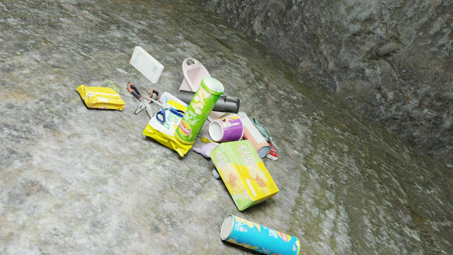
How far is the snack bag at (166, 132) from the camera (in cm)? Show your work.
Edges: (149, 121), (192, 145)
Real size parallel to the image plane ~ 16.8 cm
Apparent size = sqrt((192 - 149)**2 + (145 - 121)**2) = 49 px
Focal length ~ 320 px
Distance from the camera = focal length * real size / apparent size = 320 * 16.8 / 49 = 109.7 cm
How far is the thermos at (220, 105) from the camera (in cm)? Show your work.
Edges: (176, 97), (239, 105)
Real size parallel to the image plane ~ 24.8 cm
Apparent size = sqrt((239 - 176)**2 + (105 - 97)**2) = 64 px
Distance from the camera = focal length * real size / apparent size = 320 * 24.8 / 64 = 124.0 cm
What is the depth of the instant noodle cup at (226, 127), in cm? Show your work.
Edges: (208, 127), (243, 127)
Real size parallel to the image plane ~ 13.3 cm
Apparent size = 243 - 208 = 35 px
Distance from the camera = focal length * real size / apparent size = 320 * 13.3 / 35 = 121.6 cm
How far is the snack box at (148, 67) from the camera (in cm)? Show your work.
Edges: (132, 52), (160, 75)
Real size parallel to the image plane ~ 15.1 cm
Apparent size = sqrt((160 - 132)**2 + (75 - 52)**2) = 36 px
Distance from the camera = focal length * real size / apparent size = 320 * 15.1 / 36 = 134.2 cm
